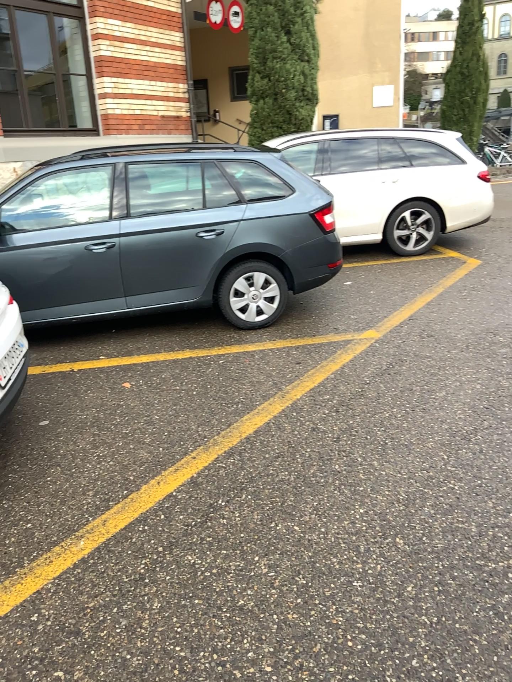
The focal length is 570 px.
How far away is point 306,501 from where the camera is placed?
2.54 m

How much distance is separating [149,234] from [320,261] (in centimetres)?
145

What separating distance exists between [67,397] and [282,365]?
1457mm

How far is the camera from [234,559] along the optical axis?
7.23 ft

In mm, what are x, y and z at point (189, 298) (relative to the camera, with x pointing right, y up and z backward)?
(-522, 280, -4520)

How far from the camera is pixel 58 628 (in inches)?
75.6

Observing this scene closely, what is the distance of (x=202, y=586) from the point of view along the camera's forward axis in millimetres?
2076

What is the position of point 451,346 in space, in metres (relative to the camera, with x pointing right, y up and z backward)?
(1.42, -0.09, -4.12)

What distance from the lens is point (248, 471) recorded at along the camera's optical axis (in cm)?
278

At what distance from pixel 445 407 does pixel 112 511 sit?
6.39 feet

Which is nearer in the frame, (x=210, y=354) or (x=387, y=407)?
(x=387, y=407)

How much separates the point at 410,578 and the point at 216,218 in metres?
3.11

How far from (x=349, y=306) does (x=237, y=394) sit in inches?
66.3

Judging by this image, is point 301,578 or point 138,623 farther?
point 301,578

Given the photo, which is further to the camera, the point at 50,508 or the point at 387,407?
the point at 387,407

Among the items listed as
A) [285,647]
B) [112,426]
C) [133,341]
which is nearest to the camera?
[285,647]

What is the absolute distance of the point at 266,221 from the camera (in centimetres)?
450

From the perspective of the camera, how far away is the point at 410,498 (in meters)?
2.52

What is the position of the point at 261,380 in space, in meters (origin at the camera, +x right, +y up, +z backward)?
(0.04, -0.31, -3.76)

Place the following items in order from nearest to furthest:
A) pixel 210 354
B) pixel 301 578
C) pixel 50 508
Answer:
pixel 301 578 → pixel 50 508 → pixel 210 354

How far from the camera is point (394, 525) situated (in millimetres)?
2355

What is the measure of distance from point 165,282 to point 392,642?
10.5ft

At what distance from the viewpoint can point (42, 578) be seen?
7.02ft
